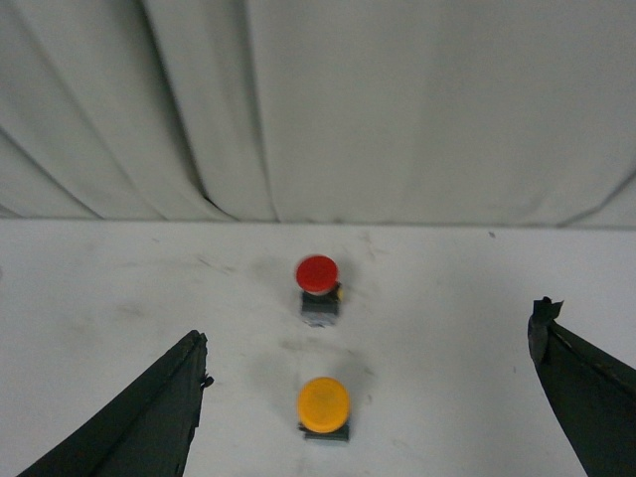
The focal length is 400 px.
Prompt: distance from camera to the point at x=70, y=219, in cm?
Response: 50.4

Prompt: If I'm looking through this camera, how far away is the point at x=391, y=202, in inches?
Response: 16.6

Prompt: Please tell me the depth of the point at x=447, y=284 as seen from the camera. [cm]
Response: 41.9

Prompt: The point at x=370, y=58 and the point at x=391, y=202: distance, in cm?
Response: 17.5

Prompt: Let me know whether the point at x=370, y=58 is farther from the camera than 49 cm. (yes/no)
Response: no

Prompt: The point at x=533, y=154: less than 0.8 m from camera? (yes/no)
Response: yes

